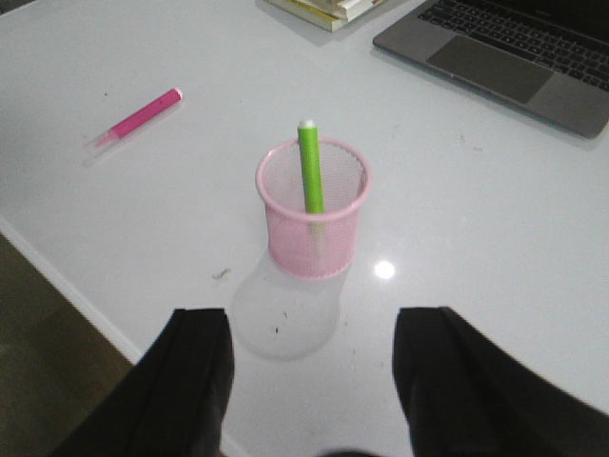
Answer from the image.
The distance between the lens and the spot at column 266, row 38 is 66.1 cm.
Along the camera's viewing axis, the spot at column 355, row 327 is 39.2 cm out.
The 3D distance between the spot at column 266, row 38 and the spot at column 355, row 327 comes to 44.6 cm.
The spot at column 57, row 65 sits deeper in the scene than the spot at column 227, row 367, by 51.5 cm.
